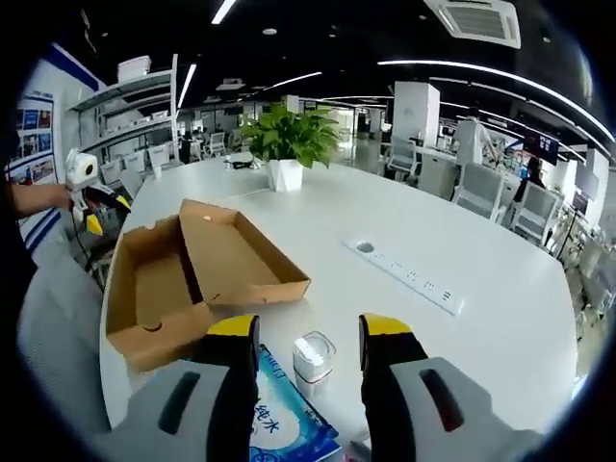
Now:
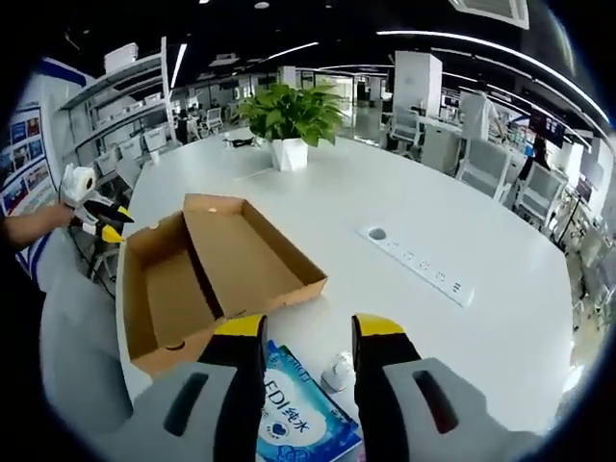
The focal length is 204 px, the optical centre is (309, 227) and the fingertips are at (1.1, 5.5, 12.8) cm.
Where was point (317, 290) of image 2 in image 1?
[299, 293]
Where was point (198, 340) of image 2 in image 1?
[177, 324]
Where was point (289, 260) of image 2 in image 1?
[276, 267]
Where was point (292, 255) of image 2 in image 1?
[279, 262]
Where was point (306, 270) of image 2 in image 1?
[291, 275]
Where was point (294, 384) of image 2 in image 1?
[267, 380]
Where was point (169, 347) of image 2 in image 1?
[147, 328]
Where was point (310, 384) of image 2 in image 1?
[284, 382]
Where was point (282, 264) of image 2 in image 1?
[270, 272]
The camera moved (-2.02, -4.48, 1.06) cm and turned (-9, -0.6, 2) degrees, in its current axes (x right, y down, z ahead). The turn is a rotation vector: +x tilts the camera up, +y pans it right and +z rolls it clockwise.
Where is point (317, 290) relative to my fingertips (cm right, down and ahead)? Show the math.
In image 1: (299, 293)
Lens distortion: small
With the camera's turn undone = (299, 293) rotated by (9, 0.6, -2) degrees = (303, 259)
Disparity in y = 259 - 290 = -31 px
Pixels from centre = 259 - 227 = 32 px
Depth = (focal length * move down - pixels from centre * move ahead) / disparity = (204 * (-4.48) - 32 * 1.06) / (-31) = (-913.92 - 33.92) / (-31) = -947.84 / (-31) = 30.6 cm
Right of the camera: about 1.3 cm
Down from the camera: about 9.9 cm
From the fingertips = (right, down, depth) - fingertips = (1.3, 9.9, 30.6) - (1.1, 5.5, 12.8) = (0.2, 4.4, 17.8) cm
Would closing now pinch that exact spot? no
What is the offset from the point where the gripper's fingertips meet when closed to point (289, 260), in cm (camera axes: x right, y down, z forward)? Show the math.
In image 1: (276, 267)
Lens distortion: small
With the camera's turn undone = (276, 267) rotated by (9, 0.6, -2) degrees = (280, 235)
Disparity in y = 235 - 260 = -25 px
Pixels from centre = 235 - 227 = 8 px
Depth = (focal length * move down - pixels from centre * move ahead) / disparity = (204 * (-4.48) - 8 * 1.06) / (-25) = (-913.92 - 8.48) / (-25) = -922.4 / (-25) = 36.9 cm
Right of the camera = (x - centre x) * depth / focal length = (289 - 309) * 36.9 / 204 = -3.6 cm
Down from the camera = (y - centre y) * depth / focal length = (260 - 227) * 36.9 / 204 = 6.0 cm
From the fingertips = (right, down, depth) - fingertips = (-3.6, 6.0, 36.9) - (1.1, 5.5, 12.8) = (-4.7, 0.5, 24.1) cm
Would closing now pinch that exact spot? no
